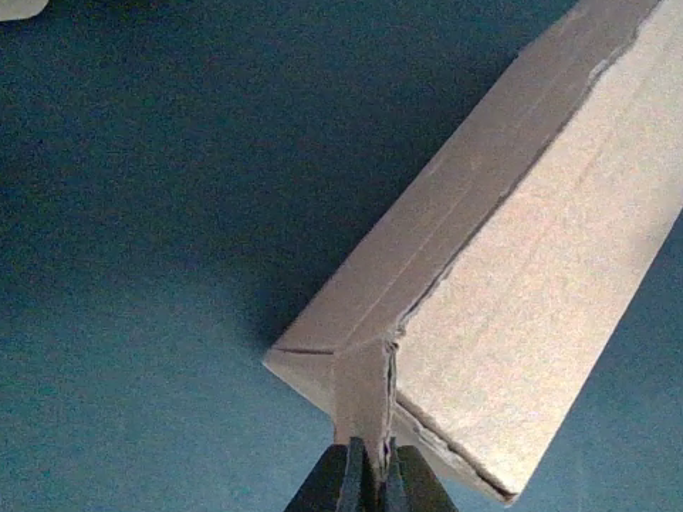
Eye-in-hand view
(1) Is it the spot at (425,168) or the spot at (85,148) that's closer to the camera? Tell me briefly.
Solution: The closer one is the spot at (85,148).
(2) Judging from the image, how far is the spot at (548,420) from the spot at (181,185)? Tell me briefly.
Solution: roughly 15.3 centimeters
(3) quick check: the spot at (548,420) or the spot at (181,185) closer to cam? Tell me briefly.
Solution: That's the spot at (548,420).
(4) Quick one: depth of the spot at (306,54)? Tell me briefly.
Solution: 23.2 centimeters, roughly.
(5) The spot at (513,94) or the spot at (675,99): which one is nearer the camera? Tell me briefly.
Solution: It looks like the spot at (675,99) is nearer.
